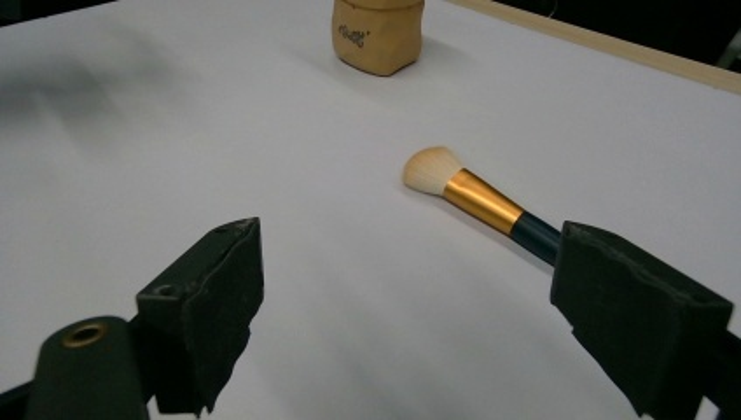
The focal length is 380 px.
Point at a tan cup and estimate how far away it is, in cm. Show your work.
Position in the image: (376, 25)
Edges: (332, 37), (420, 37)
Span in the image = 420 - 332 = 88 px
Actual span ≈ 7.9 cm
Depth = focal length * actual span / span in the image = 380 * 7.9 / 88 = 34.1 cm
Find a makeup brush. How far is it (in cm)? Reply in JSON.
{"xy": [436, 174], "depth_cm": 23.3}
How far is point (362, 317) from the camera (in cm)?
18.7
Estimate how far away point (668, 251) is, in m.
0.207
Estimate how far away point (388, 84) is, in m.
0.334
